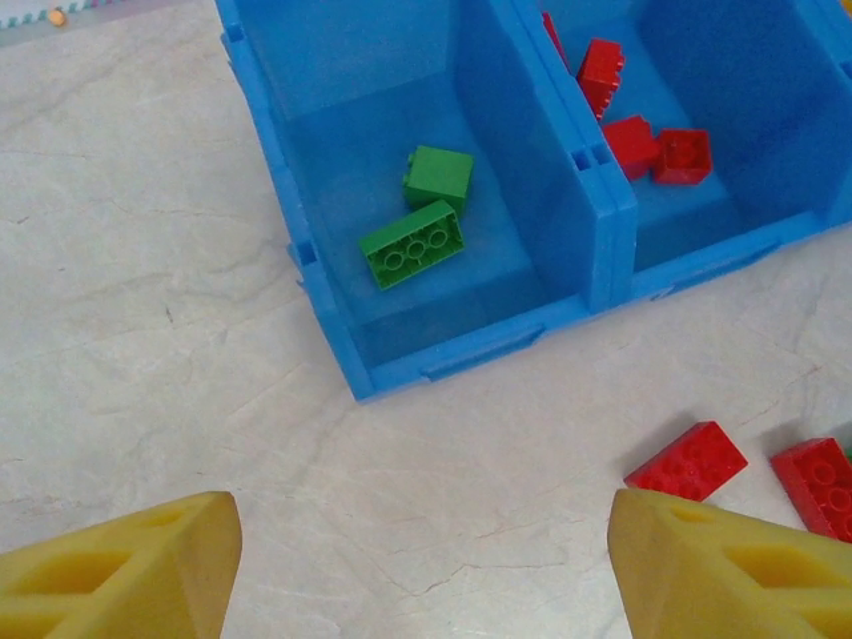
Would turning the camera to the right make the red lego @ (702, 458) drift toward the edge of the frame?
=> no
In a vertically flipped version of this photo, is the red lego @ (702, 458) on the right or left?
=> right
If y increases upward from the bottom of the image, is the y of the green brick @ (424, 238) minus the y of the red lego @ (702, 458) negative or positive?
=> positive
